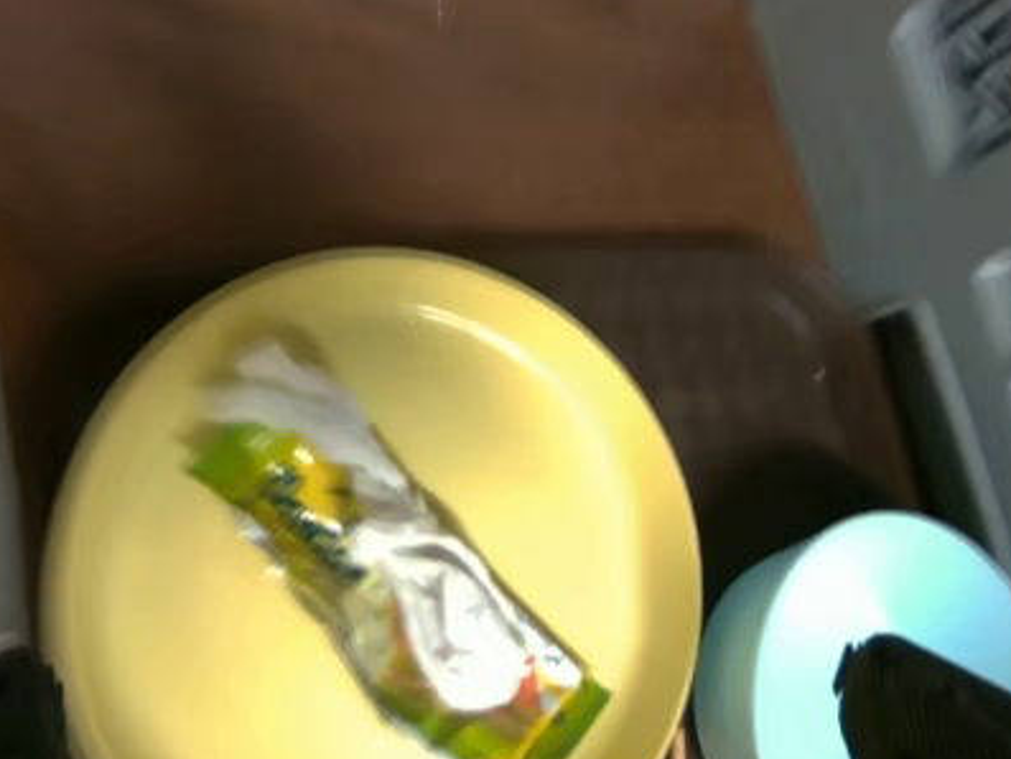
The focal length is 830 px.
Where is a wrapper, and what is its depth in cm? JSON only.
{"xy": [469, 676], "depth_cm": 21.5}
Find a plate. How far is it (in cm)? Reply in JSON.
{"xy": [238, 750], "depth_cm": 21.7}
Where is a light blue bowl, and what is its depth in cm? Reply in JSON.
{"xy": [887, 574], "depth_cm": 28.4}
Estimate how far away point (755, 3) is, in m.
0.35
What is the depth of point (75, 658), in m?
0.20
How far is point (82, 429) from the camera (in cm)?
22.6
